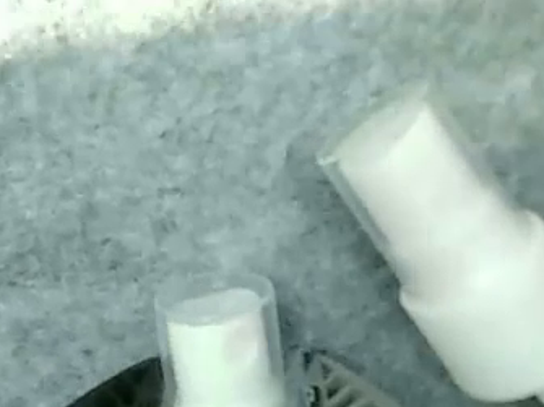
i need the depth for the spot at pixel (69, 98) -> Roughly 12.2 cm.
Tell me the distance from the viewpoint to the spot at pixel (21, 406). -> Roughly 13.8 cm.
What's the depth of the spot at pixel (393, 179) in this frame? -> Roughly 11.8 cm.
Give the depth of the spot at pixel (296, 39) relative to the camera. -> Roughly 12.4 cm.
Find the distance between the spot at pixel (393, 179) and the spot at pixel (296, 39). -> Roughly 2.8 cm.
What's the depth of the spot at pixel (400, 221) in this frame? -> Roughly 12.1 cm.
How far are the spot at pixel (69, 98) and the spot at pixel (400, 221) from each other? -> Roughly 5.8 cm.
